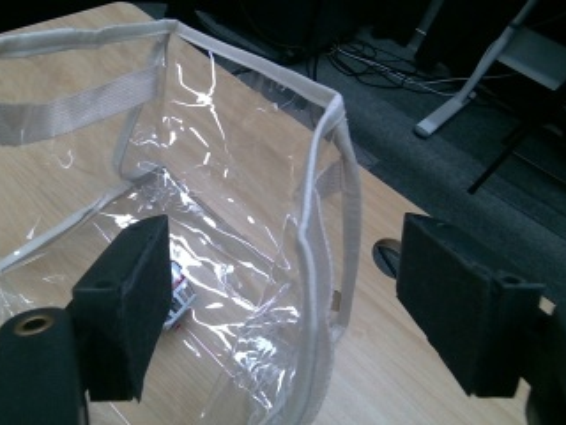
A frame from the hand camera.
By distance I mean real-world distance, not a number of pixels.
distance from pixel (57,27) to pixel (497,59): 1.731m
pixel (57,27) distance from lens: 0.489m
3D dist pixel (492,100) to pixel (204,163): 1.929m
